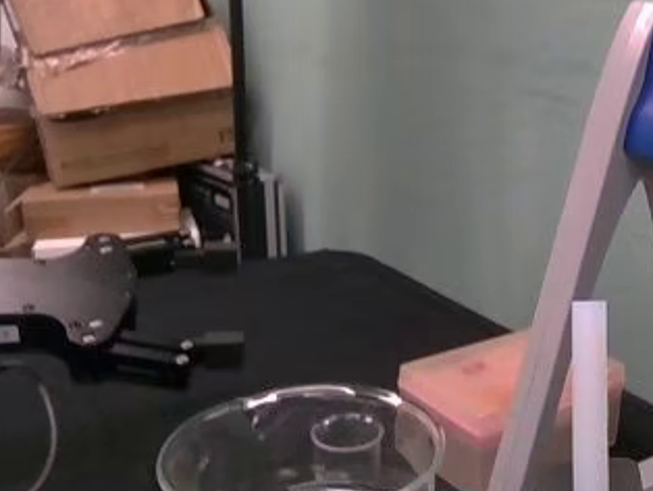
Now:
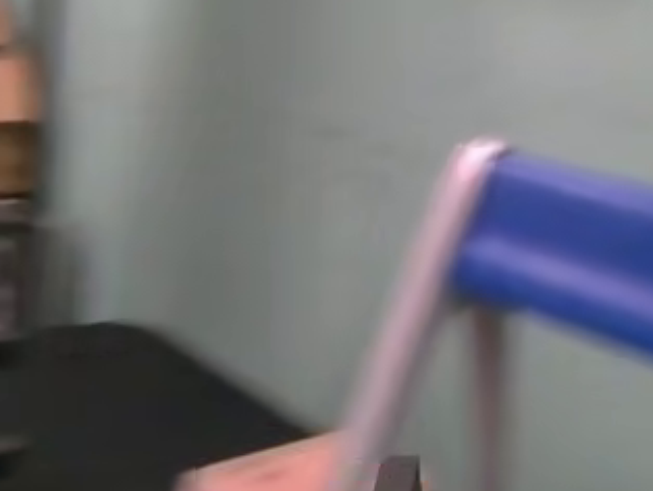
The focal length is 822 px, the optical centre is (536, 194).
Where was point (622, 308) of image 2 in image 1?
out of view
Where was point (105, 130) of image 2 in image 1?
[298, 84]
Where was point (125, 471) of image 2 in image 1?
[341, 373]
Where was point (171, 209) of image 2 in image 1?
[364, 149]
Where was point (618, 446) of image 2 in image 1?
out of view
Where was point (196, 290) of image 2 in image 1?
[394, 223]
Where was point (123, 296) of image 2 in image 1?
[332, 236]
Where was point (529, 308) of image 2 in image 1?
out of view
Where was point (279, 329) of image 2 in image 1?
[473, 253]
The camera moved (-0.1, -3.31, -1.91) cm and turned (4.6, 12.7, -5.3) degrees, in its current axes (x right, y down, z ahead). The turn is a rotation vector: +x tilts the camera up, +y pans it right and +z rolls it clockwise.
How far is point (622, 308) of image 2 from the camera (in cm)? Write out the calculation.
Same point in image 1: out of view, so can't triangulate
Estimated depth ~ 34.4 cm
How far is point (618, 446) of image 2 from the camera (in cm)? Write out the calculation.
Same point in image 1: out of view, so can't triangulate
Estimated depth ~ 80.9 cm
